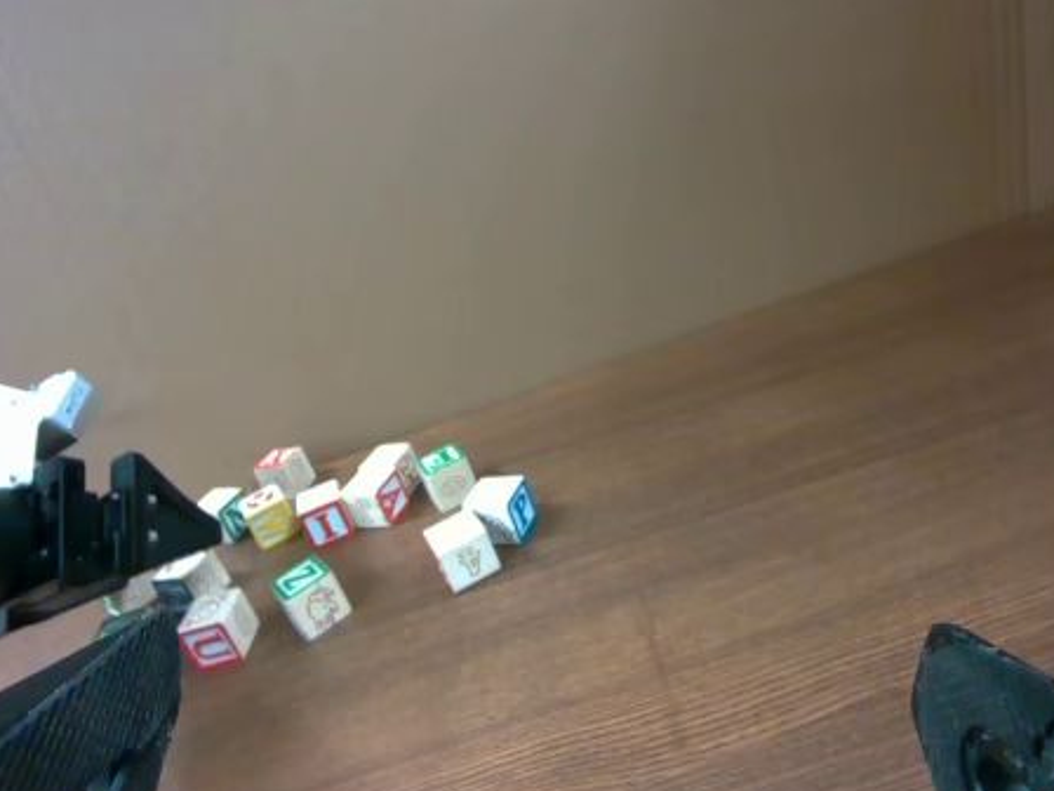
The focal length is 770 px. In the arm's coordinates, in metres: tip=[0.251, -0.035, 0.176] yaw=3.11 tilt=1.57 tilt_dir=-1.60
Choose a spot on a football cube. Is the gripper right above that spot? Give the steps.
Football cube: pixel (457, 537)
Spot straight below the gripper: below the image
Offset right in the image ≈ -0.104 m
Offset up in the image ≈ 0.280 m
Image right, in the arm's axes = (cos(yaw), sin(yaw)) = (cos(3.11), sin(3.11)) = (-1.000, 0.032)
Image up, in the arm's axes = (-sin(yaw), cos(yaw)) = (-0.032, -1.000)
Move = offset right × image right + offset up × image up = -0.104 × (-1.000, 0.032) + 0.280 × (-0.032, -1.000) = (0.095, -0.283) m
Goal = tip + move = (0.251, -0.035) + (0.095, -0.283) = (0.346, -0.318) m
Distance to move = √(0.095² + (-0.283)²) = 0.299 m
Lined up (within 0.02 m)? 0.299 ≥ 0.02, so no
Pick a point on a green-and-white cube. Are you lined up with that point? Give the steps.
Green-and-white cube: pixel (448, 474)
Spot straight below the gripper: below the image
Offset right in the image ≈ -0.121 m
Offset up in the image ≈ 0.359 m
Image right, in the arm's axes = (cos(yaw), sin(yaw)) = (cos(3.11), sin(3.11)) = (-1.000, 0.032)
Image up, in the arm's axes = (-sin(yaw), cos(yaw)) = (-0.032, -1.000)
Move = offset right × image right + offset up × image up = -0.121 × (-1.000, 0.032) + 0.359 × (-0.032, -1.000) = (0.110, -0.363) m
Goal = tip + move = (0.251, -0.035) + (0.110, -0.363) = (0.361, -0.398) m
Distance to move = √(0.110² + (-0.363)²) = 0.379 m
Lined up (within 0.02 m)? 0.379 ≥ 0.02, so no
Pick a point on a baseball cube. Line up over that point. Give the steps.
Baseball cube: pixel (307, 589)
Spot straight below the gripper: below the image
Offset right in the image ≈ -0.194 m
Offset up in the image ≈ 0.267 m
Image right, in the arm's axes = (cos(yaw), sin(yaw)) = (cos(3.11), sin(3.11)) = (-1.000, 0.032)
Image up, in the arm's axes = (-sin(yaw), cos(yaw)) = (-0.032, -1.000)
Move = offset right × image right + offset up × image up = -0.194 × (-1.000, 0.032) + 0.267 × (-0.032, -1.000) = (0.185, -0.273) m
Goal = tip + move = (0.251, -0.035) + (0.185, -0.273) = (0.436, -0.308) m
Distance to move = √(0.185² + (-0.273)²) = 0.330 m
Lined up already (within 0.02 m)? 0.330 ≥ 0.02, so no
